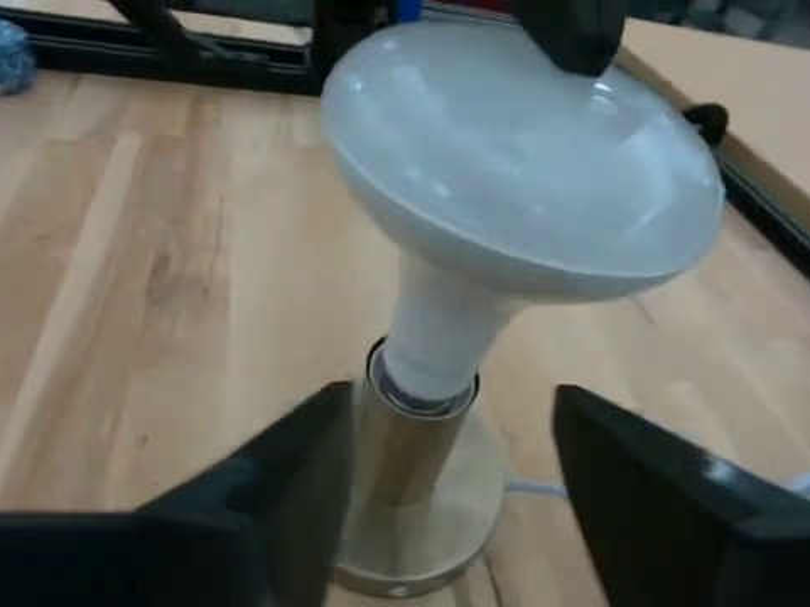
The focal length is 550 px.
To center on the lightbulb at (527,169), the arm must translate right.
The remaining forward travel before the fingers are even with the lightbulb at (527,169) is 0.9 cm.
